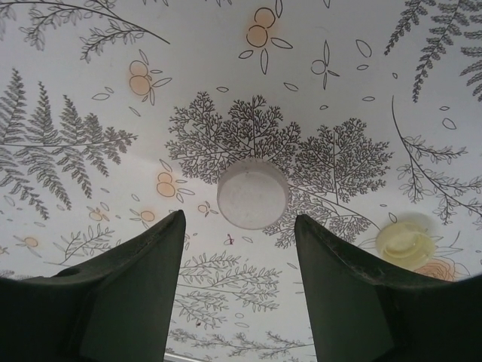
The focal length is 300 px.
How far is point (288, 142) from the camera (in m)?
0.156
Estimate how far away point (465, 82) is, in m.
0.137
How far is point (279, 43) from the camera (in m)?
0.134
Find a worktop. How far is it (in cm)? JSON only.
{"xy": [90, 45], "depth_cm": 13.8}
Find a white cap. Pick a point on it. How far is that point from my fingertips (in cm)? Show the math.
Where the fingertips would meet: pixel (238, 218), depth ≈ 14.9 cm
White cap: pixel (253, 194), depth ≈ 15.9 cm
Forward = object depth − fingertip depth = 15.9 − 14.9 = 1.0 cm
Right of the fingertips ≈ 0.8 cm
Down from the fingertips ≈ -1.1 cm
Distance = √(forward² + right² + down²) = √(1.0² + 0.8² + (-1.1)²) = 1.7 cm
